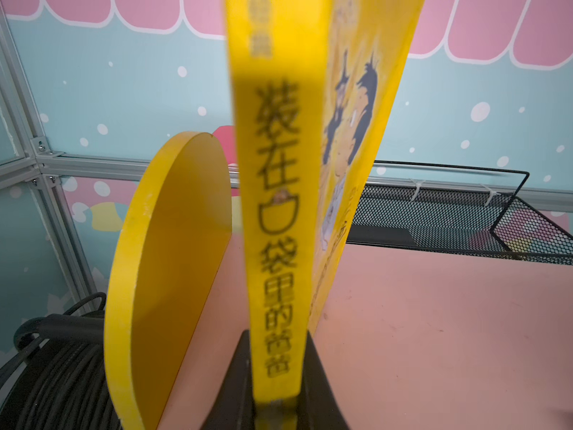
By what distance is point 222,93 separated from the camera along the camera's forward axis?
1.341 ft

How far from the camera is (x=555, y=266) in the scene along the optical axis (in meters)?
0.312

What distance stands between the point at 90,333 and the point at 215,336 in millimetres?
202

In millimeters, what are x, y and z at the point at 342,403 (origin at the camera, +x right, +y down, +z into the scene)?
(36, 114, 160)

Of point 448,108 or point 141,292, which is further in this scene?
point 448,108

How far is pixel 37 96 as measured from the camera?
0.395m

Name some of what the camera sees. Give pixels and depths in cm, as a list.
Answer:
- round yellow end panel (169, 242): 12.9 cm

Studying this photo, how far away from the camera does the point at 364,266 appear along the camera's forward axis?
10.92 inches

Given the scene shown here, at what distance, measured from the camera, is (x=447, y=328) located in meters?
0.219

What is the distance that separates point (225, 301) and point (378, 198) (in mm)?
357

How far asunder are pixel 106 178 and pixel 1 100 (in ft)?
0.593

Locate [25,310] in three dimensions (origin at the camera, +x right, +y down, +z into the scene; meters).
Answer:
(-0.515, 0.177, 0.450)

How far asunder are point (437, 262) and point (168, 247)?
0.297m

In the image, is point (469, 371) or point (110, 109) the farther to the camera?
point (110, 109)

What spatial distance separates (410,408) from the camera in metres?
0.163

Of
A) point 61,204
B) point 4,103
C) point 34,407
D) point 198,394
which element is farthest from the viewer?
point 61,204

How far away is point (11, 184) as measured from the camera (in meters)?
0.378

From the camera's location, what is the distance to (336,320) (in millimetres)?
212
